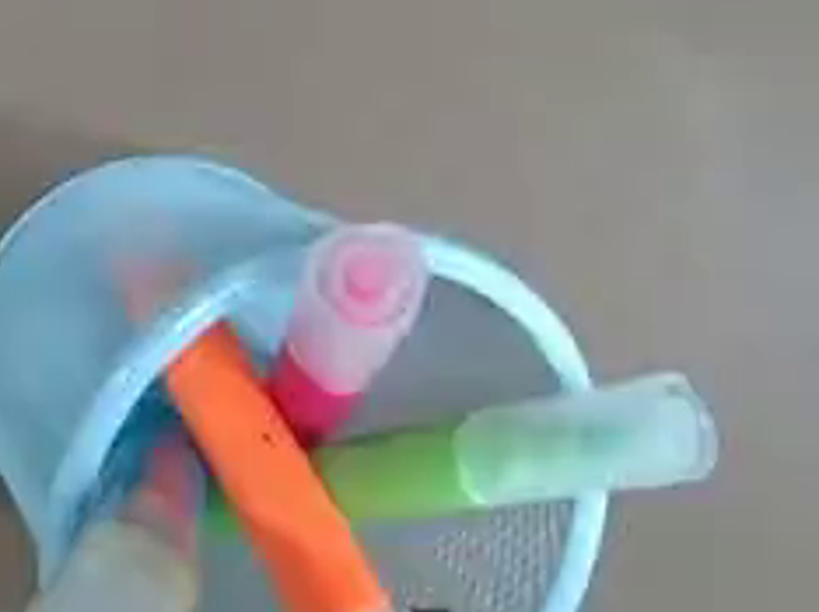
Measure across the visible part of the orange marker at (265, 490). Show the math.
Physical span ≈ 1.4 cm
Edges: (233, 508), (310, 466)
Span in pixels = √((310 − 233)² + (508 − 466)²) = 88 px
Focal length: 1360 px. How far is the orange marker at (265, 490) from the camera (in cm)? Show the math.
Distance = focal length × physical span / span in pixels = 1360 × 1.4 / 88 = 21.6 cm
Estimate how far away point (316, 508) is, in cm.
21.6
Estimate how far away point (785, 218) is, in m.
0.332
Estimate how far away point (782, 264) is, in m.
0.335
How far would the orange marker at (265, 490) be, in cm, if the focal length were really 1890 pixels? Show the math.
Distance = focal length × physical span / span in pixels = 1890 × 1.4 / 88 = 30.1 cm
